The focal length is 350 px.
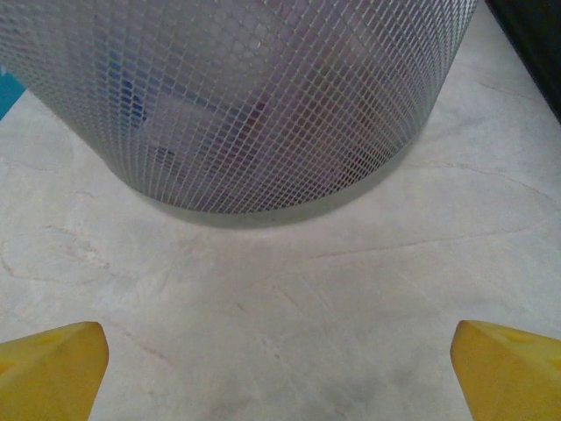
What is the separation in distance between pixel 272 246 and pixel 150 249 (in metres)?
0.065

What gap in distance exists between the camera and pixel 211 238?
17.9 cm

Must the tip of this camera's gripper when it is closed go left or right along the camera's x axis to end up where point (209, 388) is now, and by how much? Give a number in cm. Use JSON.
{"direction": "left", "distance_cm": 2.8}

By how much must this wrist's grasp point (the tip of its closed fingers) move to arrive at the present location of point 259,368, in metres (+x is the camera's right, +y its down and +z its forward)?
(-0.008, 0.031, 0.052)

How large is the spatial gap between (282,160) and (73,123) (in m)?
0.085

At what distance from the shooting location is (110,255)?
0.183m

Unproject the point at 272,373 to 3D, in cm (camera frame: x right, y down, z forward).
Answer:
(-0.1, 6.7, 14.3)

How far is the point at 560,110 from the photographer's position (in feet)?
0.589

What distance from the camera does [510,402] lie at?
72mm

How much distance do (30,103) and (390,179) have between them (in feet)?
0.885

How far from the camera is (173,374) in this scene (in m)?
0.148

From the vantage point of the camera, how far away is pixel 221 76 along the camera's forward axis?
0.321 ft

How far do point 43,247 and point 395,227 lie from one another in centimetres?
19.1

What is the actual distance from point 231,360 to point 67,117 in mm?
120

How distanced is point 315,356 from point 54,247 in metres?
0.154

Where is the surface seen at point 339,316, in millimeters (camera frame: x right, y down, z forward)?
(28, 46, 150)

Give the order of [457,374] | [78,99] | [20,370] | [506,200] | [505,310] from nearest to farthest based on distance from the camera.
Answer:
[20,370], [457,374], [78,99], [505,310], [506,200]

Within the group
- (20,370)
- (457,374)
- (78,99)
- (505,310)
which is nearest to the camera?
(20,370)

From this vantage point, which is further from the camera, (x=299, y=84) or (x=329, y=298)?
(x=329, y=298)

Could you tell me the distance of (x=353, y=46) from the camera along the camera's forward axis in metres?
0.098

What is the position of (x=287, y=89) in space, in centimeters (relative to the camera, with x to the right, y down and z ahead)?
(0.4, -3.7, 10.5)

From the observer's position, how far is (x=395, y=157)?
0.184 m

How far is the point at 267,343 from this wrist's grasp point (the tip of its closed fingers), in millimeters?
60

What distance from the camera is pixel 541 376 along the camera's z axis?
6.4 cm

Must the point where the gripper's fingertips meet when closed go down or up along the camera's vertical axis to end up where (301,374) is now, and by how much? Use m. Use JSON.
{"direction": "down", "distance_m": 0.032}

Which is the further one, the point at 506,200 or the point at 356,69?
the point at 506,200

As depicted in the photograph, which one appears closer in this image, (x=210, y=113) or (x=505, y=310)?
(x=210, y=113)
